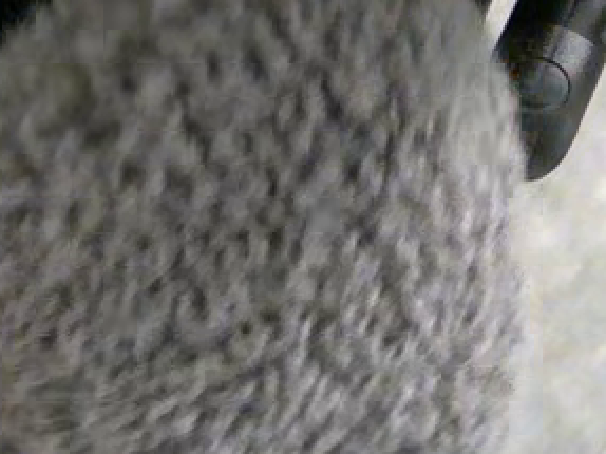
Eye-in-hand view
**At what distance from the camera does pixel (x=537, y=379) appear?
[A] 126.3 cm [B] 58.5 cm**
[B] 58.5 cm

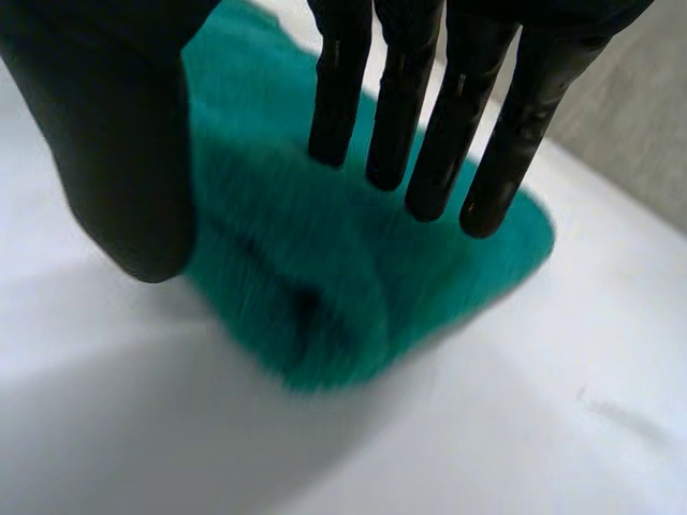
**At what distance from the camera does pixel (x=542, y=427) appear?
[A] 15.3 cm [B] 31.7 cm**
[A] 15.3 cm

